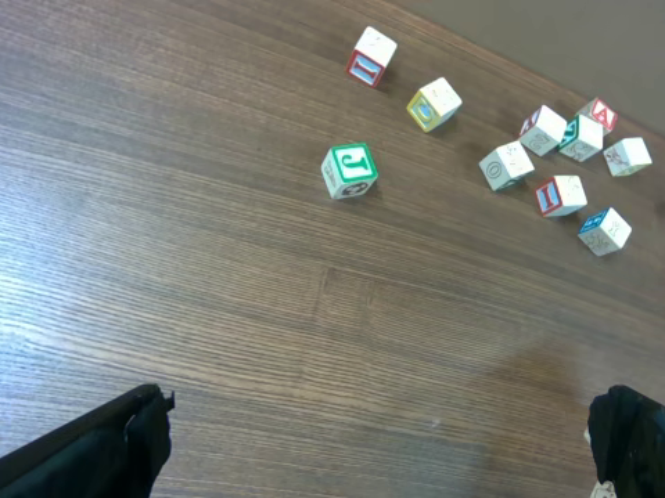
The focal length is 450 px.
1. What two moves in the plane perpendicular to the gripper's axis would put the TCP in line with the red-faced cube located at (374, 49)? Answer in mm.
left by 12 and up by 58
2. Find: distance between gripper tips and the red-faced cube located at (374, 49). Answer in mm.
342
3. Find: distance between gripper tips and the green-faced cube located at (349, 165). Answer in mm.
254
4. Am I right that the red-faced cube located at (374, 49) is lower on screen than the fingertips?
no
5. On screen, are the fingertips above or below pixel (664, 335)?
below
